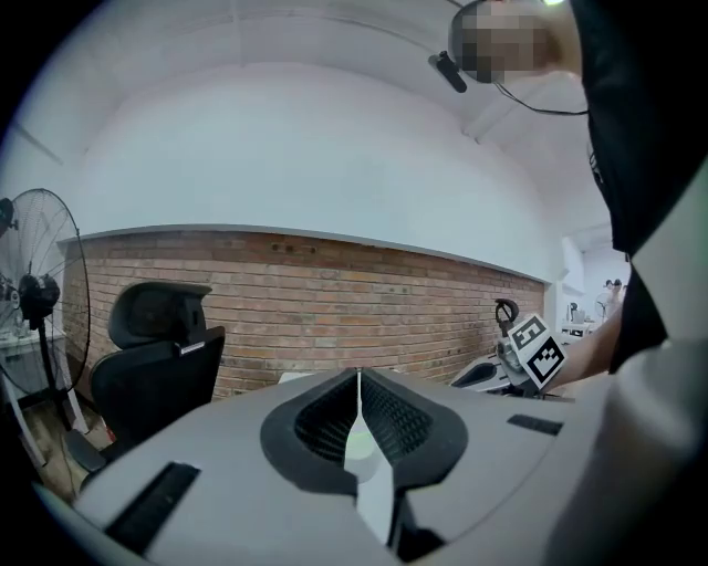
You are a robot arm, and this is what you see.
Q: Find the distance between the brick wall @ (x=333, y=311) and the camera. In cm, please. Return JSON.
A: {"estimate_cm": 84.1}
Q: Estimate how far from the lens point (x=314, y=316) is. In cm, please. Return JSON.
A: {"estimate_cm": 81.3}
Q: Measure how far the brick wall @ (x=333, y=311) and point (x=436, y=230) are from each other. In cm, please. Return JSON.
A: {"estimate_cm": 74.1}
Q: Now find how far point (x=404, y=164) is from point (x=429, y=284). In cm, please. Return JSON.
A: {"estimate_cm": 77.7}
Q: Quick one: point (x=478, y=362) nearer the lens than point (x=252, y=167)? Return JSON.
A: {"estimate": true}
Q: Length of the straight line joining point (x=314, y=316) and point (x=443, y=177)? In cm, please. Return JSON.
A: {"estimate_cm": 121.7}
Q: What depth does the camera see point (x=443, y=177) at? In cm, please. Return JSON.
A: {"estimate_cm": 96.1}
